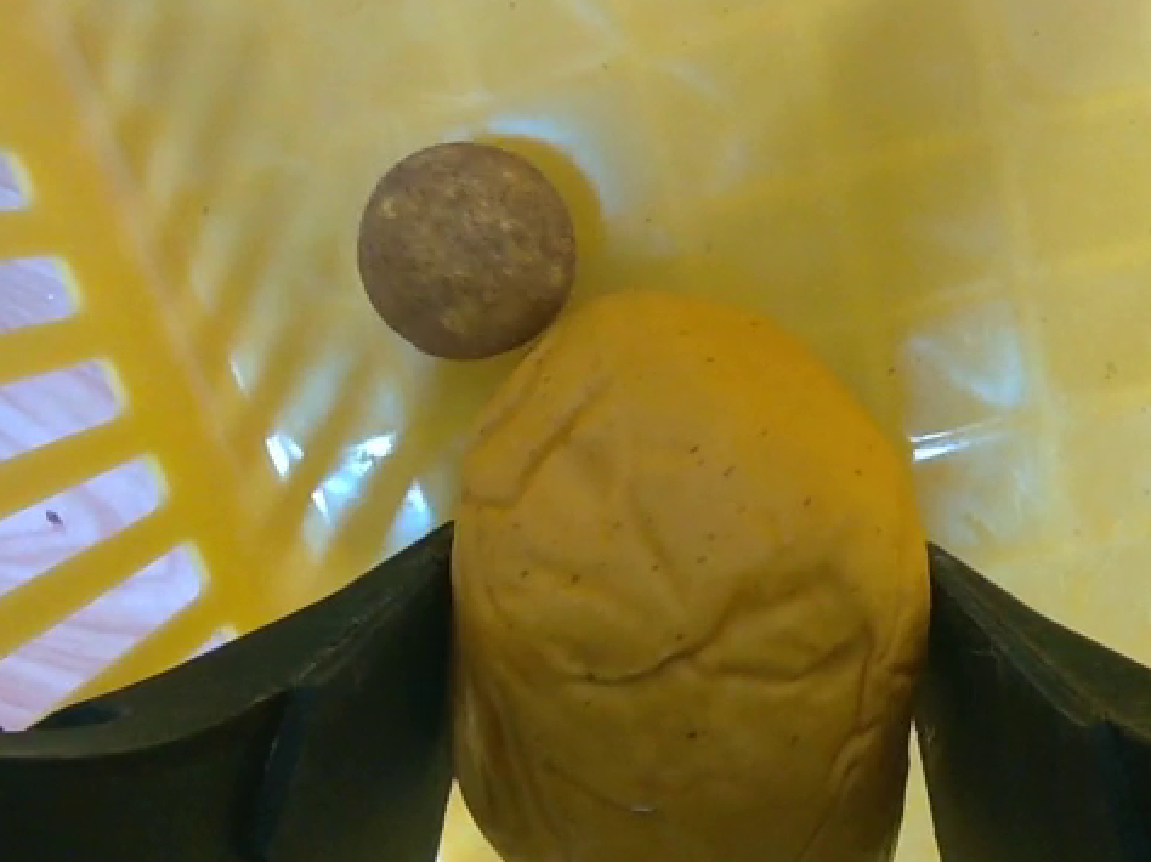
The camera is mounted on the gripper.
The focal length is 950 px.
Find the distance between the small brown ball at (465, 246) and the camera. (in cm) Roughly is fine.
12cm.
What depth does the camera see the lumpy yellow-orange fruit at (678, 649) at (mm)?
102mm.
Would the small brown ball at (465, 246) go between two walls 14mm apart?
Nope.
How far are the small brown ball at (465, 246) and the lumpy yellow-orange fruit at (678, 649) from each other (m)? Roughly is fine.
0.06m.
